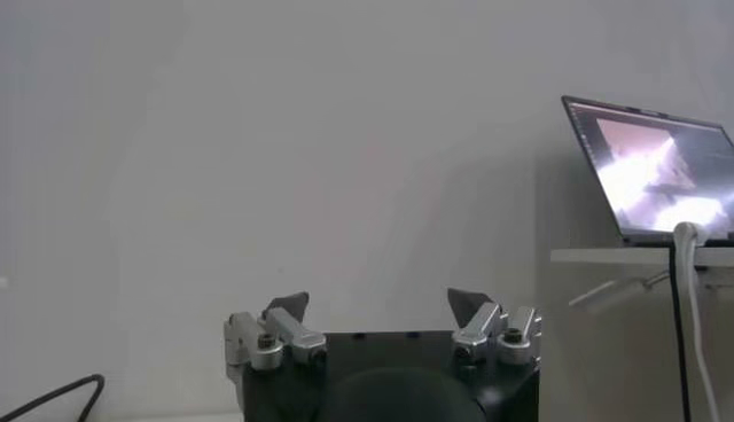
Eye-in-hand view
From where this photo was taken, how far away is the laptop near (654, 166), in mm? Roughly is fine. Digits only.
Answer:
576
The surface at (661, 328) is how far from the camera, in mm? Roughly is fine. Digits only.
Answer:
668
How far back from the lens is the surface at (672, 396), in mm? Roughly is fine. Digits only.
Answer:
663
Please determine how far apart the surface at (476, 234) and the laptop near (654, 166) are. Measure in mm. Roughly is fine. Digits only.
Answer:
292
Which is at a greater distance from the camera, the surface at (623, 378) or the surface at (348, 111)?
Answer:
surface at (623, 378)
I'd like the distance from the camera to the surface at (317, 169). Measure in mm. Roughly is fine. Digits only.
Answer:
533
Find the depth of the surface at (571, 398). Measure in mm. Roughly is fine. Digits only.
Answer:
607
Depth estimate for the surface at (476, 234), please. Measure in mm. Roughly is fine. Digits only.
Answer:
587
